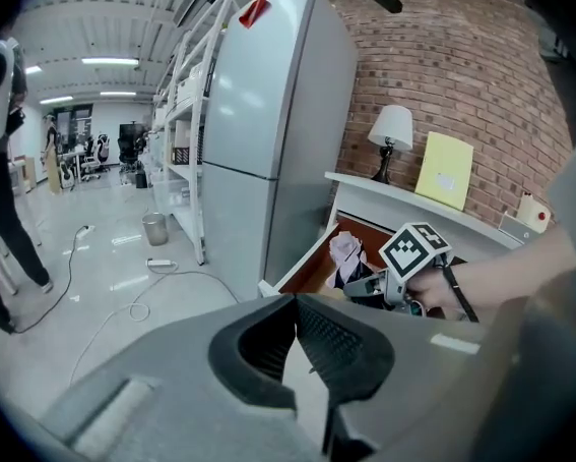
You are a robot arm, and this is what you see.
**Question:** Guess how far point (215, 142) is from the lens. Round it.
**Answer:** 56 centimetres

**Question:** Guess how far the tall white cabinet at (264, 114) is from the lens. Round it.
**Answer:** 38 centimetres

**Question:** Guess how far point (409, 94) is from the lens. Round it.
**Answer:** 48 centimetres

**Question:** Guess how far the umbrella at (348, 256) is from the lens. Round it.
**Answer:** 33 centimetres

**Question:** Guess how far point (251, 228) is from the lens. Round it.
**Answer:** 56 centimetres

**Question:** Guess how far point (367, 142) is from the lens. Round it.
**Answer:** 71 centimetres

